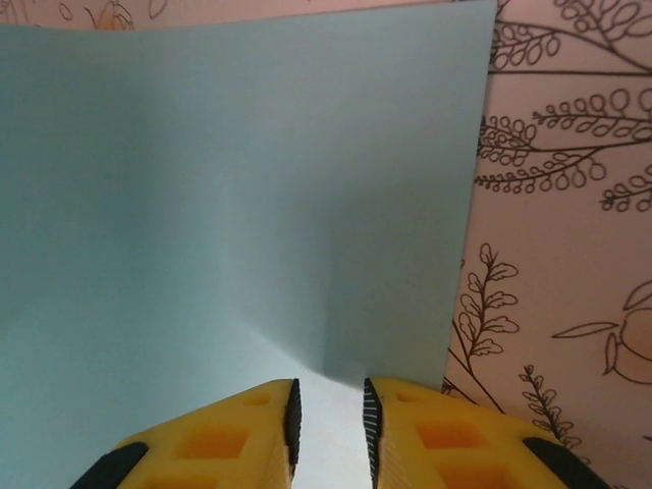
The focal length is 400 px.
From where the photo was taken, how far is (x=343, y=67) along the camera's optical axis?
0.073 m

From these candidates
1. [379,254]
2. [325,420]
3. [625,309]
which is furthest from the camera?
[325,420]

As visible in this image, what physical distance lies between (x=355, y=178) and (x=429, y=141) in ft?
0.054

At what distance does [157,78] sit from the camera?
0.099 metres

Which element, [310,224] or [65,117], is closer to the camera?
[310,224]

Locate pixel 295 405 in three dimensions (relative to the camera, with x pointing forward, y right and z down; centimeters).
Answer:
(8.8, -0.7, 3.6)

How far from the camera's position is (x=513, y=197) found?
2.55 inches

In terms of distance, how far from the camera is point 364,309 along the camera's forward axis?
8.8 centimetres

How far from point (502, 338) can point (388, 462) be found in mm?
31

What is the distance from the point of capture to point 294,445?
86 mm

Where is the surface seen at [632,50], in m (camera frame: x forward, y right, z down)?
(0.052, 0.040, -0.026)

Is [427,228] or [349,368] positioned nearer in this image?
[427,228]

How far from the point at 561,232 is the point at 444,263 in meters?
0.020

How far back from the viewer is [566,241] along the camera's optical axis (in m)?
0.063

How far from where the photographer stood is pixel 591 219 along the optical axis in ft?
0.197

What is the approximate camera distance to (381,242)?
3.16 inches

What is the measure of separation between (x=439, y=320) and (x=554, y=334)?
20 millimetres

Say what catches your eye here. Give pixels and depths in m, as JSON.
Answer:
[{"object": "paper", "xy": [234, 194], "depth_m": 0.097}]
